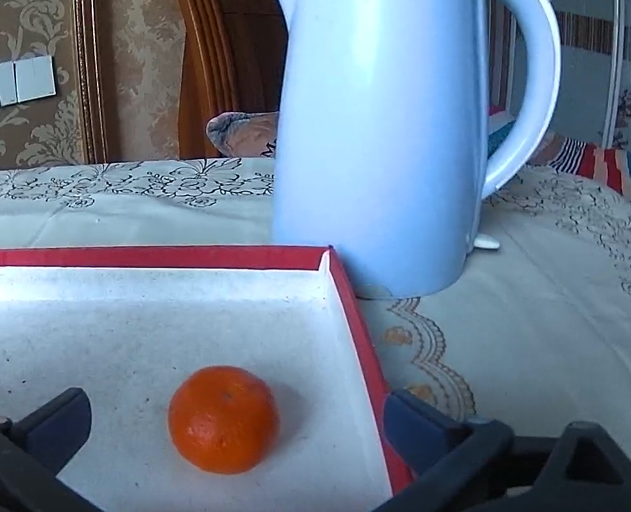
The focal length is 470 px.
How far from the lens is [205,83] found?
1.06m

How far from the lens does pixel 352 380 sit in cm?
21.4

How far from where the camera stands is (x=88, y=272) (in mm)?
260

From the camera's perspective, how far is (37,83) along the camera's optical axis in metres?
0.81

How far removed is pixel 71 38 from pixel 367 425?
992 mm

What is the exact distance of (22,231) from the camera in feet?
1.17

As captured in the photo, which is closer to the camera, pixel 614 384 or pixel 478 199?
pixel 614 384

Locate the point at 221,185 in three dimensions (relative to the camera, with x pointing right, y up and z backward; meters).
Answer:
(-0.095, 0.073, -0.479)

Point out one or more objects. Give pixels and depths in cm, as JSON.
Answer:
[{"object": "orange", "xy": [223, 418], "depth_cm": 15.8}, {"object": "pale blue electric kettle", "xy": [387, 128], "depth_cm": 27.6}]

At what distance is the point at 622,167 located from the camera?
5.258ft

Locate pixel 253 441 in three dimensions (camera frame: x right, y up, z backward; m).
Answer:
(-0.020, -0.066, -0.160)

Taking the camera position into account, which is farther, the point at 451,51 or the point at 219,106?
the point at 219,106

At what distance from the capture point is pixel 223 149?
107.6 centimetres

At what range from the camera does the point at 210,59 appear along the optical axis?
1.05m

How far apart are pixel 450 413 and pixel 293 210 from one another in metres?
0.17

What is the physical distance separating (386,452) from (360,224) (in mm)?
159

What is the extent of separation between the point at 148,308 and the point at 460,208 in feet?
0.68
